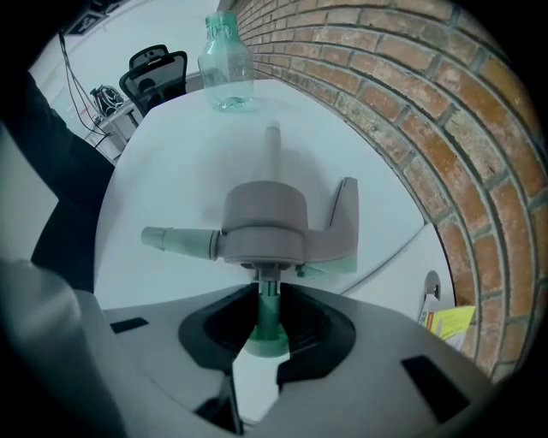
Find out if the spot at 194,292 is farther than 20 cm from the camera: no
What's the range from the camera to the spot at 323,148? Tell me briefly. 20.8 cm or so.
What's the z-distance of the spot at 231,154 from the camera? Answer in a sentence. Its depth is about 19.1 cm.
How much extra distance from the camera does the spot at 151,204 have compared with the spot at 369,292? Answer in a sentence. The gap is 3.6 cm.
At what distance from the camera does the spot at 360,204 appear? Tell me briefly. 16.4 cm or so.
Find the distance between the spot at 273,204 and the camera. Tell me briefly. About 8.9 cm.
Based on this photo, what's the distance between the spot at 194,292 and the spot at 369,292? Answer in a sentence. I get 19.0 cm.
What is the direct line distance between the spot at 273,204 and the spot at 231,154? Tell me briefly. ~15.5 cm
